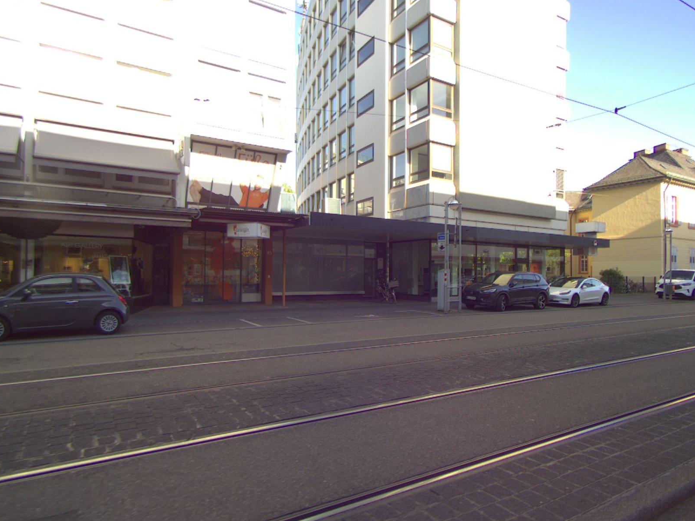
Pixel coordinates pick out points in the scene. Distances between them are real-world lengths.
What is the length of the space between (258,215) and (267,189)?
2.00 m

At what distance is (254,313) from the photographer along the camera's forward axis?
14676 mm

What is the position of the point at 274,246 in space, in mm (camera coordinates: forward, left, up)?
(20328, 3482, 648)

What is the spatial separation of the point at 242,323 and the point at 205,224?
6.87 m

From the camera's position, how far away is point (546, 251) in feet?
99.3

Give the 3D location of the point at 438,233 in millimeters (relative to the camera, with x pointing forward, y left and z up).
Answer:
(18138, -3794, 1077)

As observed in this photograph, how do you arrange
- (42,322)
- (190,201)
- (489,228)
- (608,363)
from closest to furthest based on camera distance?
(608,363), (42,322), (190,201), (489,228)

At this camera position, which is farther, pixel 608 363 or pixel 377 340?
pixel 377 340

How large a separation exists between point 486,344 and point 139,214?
10.8m

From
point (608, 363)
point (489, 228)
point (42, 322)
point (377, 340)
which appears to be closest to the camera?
point (608, 363)

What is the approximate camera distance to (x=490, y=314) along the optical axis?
50.5 feet

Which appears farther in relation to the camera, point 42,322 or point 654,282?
point 654,282

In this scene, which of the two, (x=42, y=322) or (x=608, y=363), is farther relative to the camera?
(x=42, y=322)

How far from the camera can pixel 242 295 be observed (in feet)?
62.6

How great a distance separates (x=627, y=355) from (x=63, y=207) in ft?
46.1

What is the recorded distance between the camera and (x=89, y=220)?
13650 mm

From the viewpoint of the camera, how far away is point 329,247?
24.3m

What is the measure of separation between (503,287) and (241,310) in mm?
11105

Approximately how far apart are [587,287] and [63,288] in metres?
22.8

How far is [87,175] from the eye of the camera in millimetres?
14100

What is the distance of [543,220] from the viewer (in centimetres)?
2802

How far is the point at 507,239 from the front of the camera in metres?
25.6

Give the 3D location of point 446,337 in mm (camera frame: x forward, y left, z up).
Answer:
(9009, -2051, -1542)
